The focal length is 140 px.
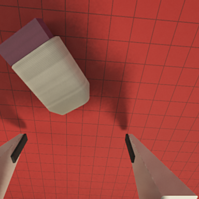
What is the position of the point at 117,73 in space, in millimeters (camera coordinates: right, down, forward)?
(10, -15, 86)

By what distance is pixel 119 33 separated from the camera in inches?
2.96

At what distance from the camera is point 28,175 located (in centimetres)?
12.8

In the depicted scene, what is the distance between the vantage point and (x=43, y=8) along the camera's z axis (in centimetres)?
6.8

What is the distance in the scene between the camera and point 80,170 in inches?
4.98

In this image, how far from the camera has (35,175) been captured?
0.421 feet

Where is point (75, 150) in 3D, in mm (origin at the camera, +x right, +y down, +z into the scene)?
(-19, 41, 115)

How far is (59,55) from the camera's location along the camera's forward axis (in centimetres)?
6.5

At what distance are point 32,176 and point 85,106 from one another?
3.54 inches

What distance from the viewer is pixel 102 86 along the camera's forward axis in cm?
8.9

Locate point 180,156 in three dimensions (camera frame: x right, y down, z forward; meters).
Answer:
(0.066, 0.046, 0.122)

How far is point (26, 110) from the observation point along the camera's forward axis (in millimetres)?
95

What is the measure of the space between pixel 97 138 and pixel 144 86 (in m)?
0.051

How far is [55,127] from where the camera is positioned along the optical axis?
4.05 inches

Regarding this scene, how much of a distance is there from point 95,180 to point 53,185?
0.132 feet

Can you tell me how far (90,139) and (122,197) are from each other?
0.085 m

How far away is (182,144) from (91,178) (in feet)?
0.272
